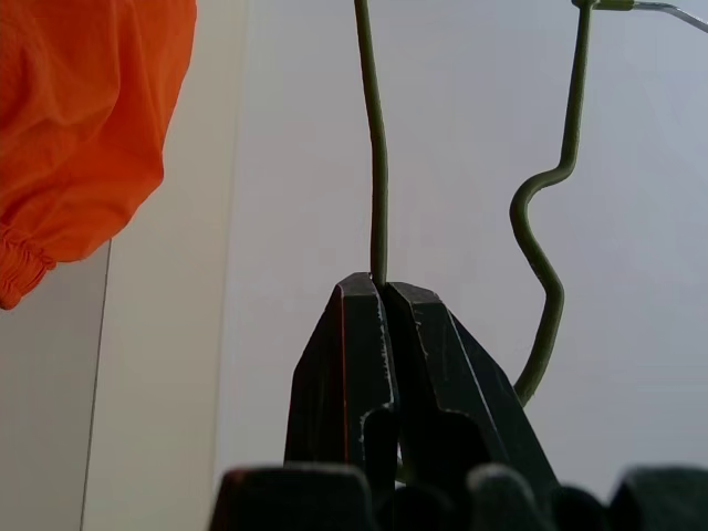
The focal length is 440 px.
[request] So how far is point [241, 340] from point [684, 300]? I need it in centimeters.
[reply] I get 61.4cm.
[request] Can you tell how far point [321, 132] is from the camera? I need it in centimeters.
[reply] The depth is 62.7cm.
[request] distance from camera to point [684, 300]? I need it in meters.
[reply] About 0.603m.
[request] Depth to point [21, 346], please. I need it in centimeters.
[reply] Roughly 29.7cm from the viewpoint.
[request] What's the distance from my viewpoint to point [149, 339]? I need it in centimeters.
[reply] Looks like 48.8cm.
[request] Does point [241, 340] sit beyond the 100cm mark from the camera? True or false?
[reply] false
